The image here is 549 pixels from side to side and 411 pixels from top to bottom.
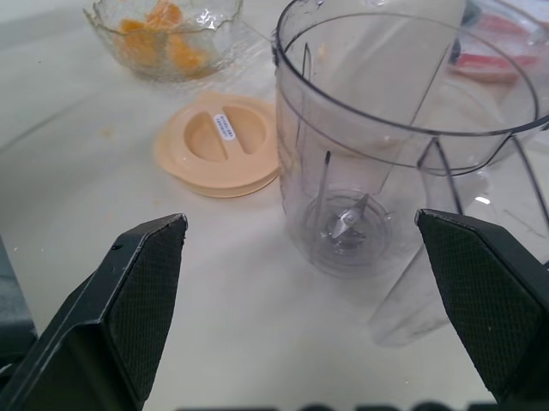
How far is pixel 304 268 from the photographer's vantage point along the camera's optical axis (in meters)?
0.279

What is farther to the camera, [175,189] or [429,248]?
[175,189]

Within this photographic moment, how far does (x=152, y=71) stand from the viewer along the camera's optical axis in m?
0.406

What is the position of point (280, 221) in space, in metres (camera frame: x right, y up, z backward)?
(0.008, -0.014, -0.304)

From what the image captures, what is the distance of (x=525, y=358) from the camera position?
60 millimetres

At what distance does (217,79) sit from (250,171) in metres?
0.173

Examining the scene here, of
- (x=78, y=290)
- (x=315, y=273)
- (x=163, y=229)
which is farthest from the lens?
(x=315, y=273)

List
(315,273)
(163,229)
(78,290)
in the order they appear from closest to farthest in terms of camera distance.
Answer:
(78,290)
(163,229)
(315,273)

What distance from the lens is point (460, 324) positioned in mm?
79

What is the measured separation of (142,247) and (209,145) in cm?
27.5

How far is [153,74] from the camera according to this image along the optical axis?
0.410 metres

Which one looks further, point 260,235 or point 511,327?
point 260,235

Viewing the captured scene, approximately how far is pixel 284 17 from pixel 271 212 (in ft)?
0.595

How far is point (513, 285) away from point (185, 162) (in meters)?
0.291

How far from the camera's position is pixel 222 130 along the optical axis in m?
0.336

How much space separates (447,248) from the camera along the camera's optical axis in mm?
86

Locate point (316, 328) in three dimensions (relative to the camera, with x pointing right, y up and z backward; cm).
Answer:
(3.4, -9.1, -25.0)

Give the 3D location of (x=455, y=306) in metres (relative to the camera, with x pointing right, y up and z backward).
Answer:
(0.045, -0.024, -0.082)

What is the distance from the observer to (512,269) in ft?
0.209

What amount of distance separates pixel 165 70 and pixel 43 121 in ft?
0.486

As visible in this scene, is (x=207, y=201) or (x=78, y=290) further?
(x=207, y=201)

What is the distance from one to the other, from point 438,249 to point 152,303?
74 millimetres

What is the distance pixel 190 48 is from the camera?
0.386 meters
